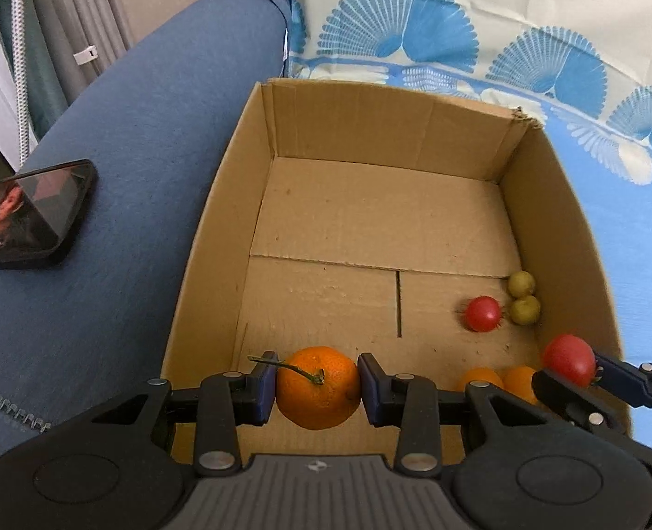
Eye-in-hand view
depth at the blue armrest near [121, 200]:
19.6 cm
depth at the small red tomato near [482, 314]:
25.8 cm
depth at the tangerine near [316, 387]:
12.3 cm
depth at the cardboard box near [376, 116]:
31.1 cm
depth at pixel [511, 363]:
25.6 cm
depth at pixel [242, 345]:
26.0 cm
